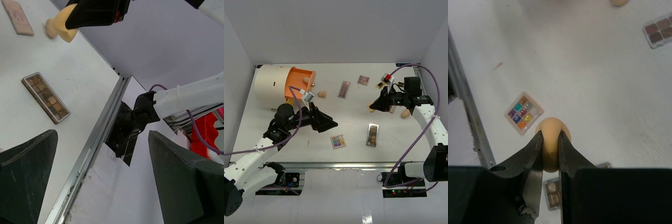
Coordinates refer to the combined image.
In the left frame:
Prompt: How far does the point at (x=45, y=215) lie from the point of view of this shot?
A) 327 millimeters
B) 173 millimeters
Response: A)

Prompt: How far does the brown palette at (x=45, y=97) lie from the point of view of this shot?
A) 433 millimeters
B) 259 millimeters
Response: A)

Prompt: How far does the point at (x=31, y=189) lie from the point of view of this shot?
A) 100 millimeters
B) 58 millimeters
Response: A)

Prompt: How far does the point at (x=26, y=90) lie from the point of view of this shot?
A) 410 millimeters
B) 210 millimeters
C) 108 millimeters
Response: A)

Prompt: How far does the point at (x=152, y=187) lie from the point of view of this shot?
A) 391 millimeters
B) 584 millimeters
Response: B)

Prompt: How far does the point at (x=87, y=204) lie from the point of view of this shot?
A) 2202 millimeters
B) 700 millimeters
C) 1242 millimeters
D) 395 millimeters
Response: D)

